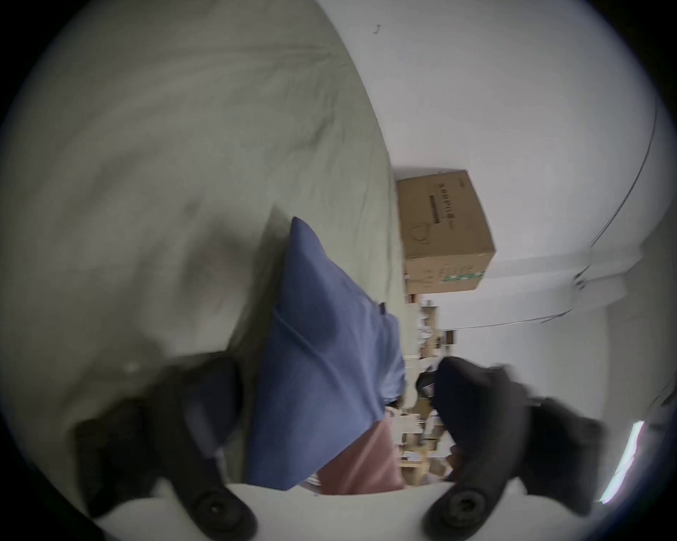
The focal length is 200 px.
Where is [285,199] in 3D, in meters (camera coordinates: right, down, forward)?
(-0.034, -0.047, 0.126)

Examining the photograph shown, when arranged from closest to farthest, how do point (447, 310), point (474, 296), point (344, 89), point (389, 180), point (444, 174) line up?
point (344, 89) < point (389, 180) < point (444, 174) < point (474, 296) < point (447, 310)

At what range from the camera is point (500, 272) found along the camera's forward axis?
1.91 meters

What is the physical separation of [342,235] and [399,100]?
988 mm

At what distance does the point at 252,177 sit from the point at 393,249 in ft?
1.85

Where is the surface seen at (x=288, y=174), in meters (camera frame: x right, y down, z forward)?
(-0.035, -0.067, 0.130)

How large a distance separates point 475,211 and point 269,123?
116.2cm

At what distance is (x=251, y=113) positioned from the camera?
94 mm

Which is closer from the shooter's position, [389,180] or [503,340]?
[389,180]

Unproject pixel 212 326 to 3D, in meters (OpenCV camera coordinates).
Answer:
(-0.052, 0.023, 0.072)

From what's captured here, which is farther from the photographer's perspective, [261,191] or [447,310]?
[447,310]

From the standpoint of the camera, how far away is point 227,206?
0.273 ft

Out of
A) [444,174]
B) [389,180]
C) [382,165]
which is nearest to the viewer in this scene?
[382,165]

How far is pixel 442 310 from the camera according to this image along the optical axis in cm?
271.5

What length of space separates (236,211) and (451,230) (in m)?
1.08

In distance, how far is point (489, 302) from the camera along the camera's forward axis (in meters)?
2.37

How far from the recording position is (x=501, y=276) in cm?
194.7

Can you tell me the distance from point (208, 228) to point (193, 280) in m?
0.02

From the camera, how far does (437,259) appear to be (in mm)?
945

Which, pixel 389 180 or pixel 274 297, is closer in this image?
pixel 274 297

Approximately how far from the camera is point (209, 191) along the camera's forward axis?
7.3 cm

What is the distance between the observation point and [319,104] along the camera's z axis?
0.19m

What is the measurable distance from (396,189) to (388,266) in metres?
0.82
